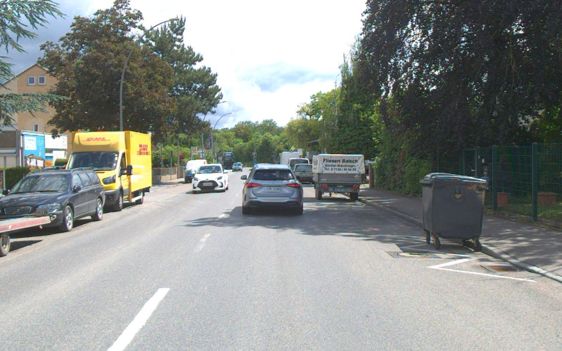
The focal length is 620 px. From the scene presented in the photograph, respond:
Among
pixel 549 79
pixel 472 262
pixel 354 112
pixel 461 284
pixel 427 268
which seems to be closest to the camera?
pixel 461 284

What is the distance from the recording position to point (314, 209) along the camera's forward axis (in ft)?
65.7

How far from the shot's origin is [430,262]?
9.84 metres

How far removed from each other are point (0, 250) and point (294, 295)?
601 centimetres

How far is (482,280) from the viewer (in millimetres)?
8329

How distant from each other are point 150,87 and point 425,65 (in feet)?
90.2

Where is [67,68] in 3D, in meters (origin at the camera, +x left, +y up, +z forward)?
(13.24, 6.31, 38.33)

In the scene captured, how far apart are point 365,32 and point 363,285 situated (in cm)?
1222

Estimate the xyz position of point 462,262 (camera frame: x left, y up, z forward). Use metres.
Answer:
(-2.87, -1.32, 9.89)

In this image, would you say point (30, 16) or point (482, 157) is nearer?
point (30, 16)

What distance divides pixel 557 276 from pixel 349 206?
13304 millimetres

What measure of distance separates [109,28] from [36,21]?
91.5ft

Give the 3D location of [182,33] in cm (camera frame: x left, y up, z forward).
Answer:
(803, 1112, 5067)

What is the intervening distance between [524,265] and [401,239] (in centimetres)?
344

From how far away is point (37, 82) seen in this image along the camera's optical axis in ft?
228

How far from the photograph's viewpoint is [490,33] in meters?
18.3

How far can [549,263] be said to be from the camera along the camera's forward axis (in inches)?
371

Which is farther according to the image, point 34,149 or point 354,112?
point 34,149

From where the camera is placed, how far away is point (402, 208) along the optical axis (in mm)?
19278

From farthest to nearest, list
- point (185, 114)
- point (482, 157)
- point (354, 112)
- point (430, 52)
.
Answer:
point (185, 114)
point (354, 112)
point (482, 157)
point (430, 52)

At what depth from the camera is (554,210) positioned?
15.1 meters

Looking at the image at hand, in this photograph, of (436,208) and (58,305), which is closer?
(58,305)

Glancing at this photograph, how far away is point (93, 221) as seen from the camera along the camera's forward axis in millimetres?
17655
